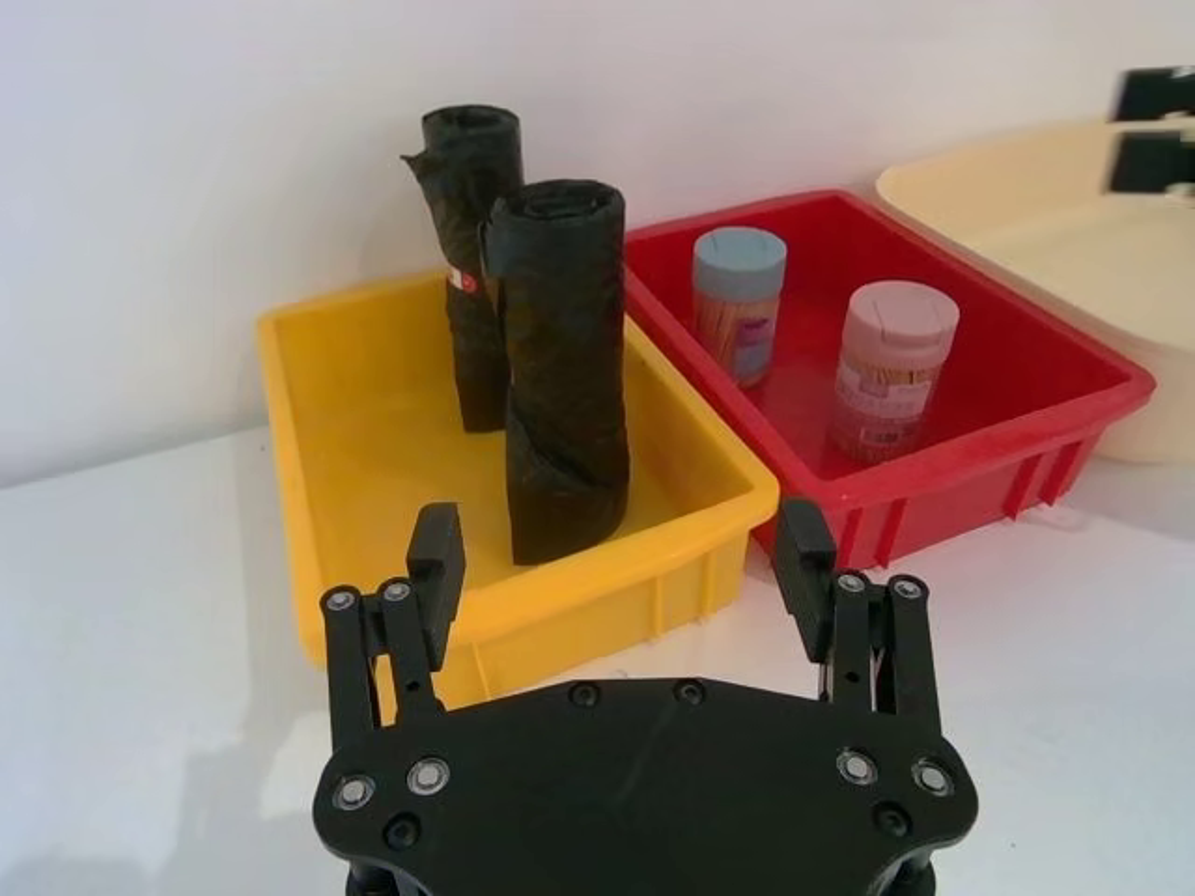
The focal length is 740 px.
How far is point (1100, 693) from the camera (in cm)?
28.7
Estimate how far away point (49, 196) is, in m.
0.331
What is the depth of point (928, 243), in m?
0.420
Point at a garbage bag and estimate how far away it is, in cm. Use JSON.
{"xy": [467, 167], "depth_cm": 32.9}
